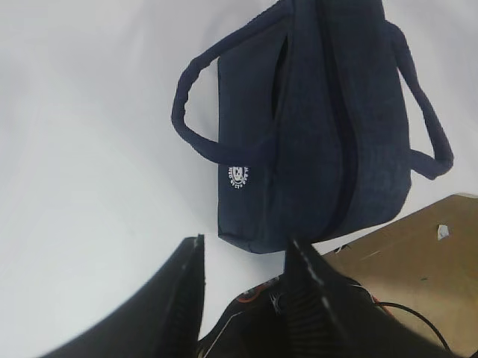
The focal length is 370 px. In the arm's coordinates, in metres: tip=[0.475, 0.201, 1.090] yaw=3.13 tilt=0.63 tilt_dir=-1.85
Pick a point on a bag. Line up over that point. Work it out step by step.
Bag: pixel (312, 153)
Where the gripper would land: (190, 257)
Gap right in the picture ≈ 0.069 m
Gap up in the picture ≈ 0.072 m
Picture right, in the arm's axes = (cos(yaw), sin(yaw)) = (cos(3.13), sin(3.13)) = (-1.000, 0.012)
Picture up, in the arm's axes = (-sin(yaw), cos(yaw)) = (-0.012, -1.000)
Move = gap right × picture right + gap up × picture up = 0.069 × (-1.000, 0.012) + 0.072 × (-0.012, -1.000) = (-0.070, -0.071) m
Goal = tip + move = (0.475, 0.201) + (-0.070, -0.071) = (0.405, 0.130) m
Length of the move = √((-0.070)² + (-0.071)²) = 0.100 m
Lined up before the move (within 0.02 m)? 0.100 ≥ 0.02, so no
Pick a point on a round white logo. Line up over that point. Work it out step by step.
Round white logo: pixel (237, 173)
Where the gripper would land: (190, 257)
Gap right in the picture ≈ 0.037 m
Gap up in the picture ≈ 0.080 m
Picture right, in the arm's axes = (cos(yaw), sin(yaw)) = (cos(3.13), sin(3.13)) = (-1.000, 0.012)
Picture up, in the arm's axes = (-sin(yaw), cos(yaw)) = (-0.012, -1.000)
Move = gap right × picture right + gap up × picture up = 0.037 × (-1.000, 0.012) + 0.080 × (-0.012, -1.000) = (-0.038, -0.080) m
Goal = tip + move = (0.475, 0.201) + (-0.038, -0.080) = (0.437, 0.121) m
Length of the move = √((-0.038)² + (-0.080)²) = 0.089 m
Lined up before the move (within 0.02 m)? 0.089 ≥ 0.02, so no
